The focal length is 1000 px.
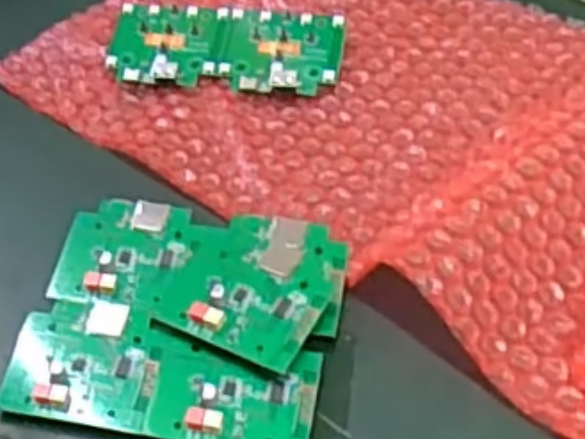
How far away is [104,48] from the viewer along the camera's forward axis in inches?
19.90

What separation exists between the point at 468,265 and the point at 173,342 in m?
0.113

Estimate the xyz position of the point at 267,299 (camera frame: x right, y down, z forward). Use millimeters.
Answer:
(-10, 30, 385)

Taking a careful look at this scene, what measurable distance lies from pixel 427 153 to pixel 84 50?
183mm

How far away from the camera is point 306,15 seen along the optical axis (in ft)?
1.667

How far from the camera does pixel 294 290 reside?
388 millimetres

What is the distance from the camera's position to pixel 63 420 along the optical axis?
36.9 cm

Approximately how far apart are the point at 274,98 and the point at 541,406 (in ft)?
0.626

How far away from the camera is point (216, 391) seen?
0.368 meters

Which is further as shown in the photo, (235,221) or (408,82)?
(408,82)

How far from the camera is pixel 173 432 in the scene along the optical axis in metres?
0.364

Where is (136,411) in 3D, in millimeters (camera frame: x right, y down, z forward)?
(-58, 71, 370)

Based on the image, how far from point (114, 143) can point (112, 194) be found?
0.040 m

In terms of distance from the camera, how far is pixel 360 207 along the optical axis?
17.13 inches

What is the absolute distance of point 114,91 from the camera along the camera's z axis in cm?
48.7

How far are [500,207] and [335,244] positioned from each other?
0.065 meters

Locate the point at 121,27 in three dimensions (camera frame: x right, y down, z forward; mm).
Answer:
(-88, -100, 511)

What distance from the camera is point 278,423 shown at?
36.1 centimetres

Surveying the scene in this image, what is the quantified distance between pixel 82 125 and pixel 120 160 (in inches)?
1.29
